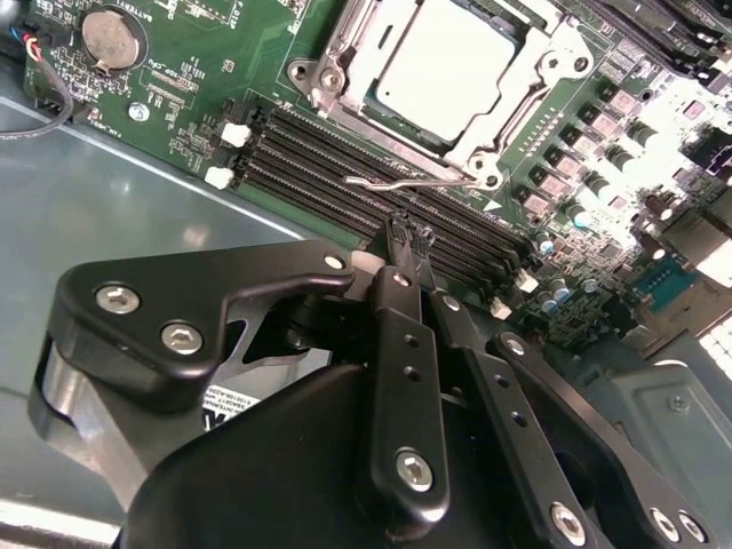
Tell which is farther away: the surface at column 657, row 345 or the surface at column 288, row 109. the surface at column 657, row 345
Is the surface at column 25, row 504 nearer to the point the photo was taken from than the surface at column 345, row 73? yes
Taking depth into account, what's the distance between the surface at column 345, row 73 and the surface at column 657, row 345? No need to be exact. around 8 inches
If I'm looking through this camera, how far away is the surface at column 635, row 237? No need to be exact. around 9 inches
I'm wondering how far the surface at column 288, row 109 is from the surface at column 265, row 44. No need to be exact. around 1 inch
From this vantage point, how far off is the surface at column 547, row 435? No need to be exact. around 4 inches
